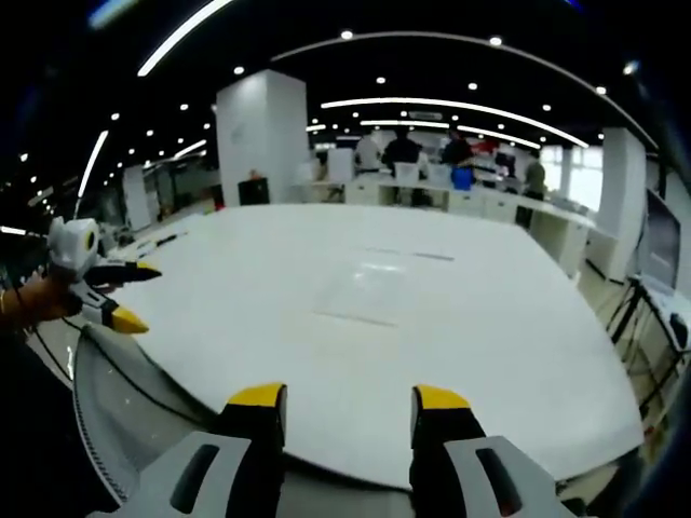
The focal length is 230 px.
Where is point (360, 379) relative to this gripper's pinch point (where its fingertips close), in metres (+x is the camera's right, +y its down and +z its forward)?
(0.007, 0.087, 0.160)

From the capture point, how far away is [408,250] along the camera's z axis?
0.67m

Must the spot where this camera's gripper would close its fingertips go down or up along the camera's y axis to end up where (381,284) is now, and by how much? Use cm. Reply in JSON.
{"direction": "up", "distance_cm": 3.4}

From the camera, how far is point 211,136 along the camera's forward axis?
2769 mm

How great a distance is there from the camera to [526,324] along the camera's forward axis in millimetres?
345

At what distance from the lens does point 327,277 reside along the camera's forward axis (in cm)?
54.0

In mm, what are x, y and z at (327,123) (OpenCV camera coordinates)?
(-493, -3929, 4983)

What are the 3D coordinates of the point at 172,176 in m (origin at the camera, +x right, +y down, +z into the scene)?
(-4.123, -2.327, 3.856)

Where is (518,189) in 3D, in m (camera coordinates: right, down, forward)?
(3.212, -1.596, 3.152)

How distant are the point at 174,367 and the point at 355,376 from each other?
0.30m

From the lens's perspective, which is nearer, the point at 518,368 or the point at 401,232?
the point at 518,368

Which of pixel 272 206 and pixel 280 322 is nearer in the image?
pixel 280 322

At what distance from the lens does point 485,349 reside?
0.31 metres

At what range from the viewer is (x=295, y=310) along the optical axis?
17.00 inches

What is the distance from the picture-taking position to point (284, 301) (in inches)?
18.04

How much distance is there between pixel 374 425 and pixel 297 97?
4.20 m

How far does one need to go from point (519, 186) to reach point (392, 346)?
15.056ft

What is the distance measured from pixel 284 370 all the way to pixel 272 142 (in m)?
3.29

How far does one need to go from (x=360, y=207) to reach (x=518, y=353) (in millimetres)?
1100

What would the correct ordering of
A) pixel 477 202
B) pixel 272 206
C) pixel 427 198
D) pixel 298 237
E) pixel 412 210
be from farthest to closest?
pixel 427 198, pixel 477 202, pixel 272 206, pixel 412 210, pixel 298 237

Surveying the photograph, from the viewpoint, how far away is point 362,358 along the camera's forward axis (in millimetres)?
322

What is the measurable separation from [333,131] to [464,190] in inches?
163.70

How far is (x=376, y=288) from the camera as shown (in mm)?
492

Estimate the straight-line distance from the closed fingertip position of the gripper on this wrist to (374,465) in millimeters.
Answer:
156

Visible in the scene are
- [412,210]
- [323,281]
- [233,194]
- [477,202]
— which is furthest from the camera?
[233,194]

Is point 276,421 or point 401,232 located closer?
point 276,421

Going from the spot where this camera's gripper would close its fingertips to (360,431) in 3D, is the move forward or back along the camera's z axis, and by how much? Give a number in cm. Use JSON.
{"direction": "forward", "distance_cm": 9.1}
